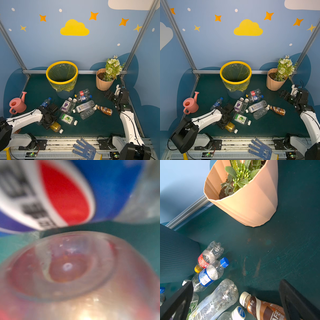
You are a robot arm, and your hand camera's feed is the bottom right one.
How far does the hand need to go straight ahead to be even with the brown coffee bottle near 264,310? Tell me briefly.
I'd say 1.7 inches.
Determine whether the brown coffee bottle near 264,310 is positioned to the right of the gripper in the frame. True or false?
true
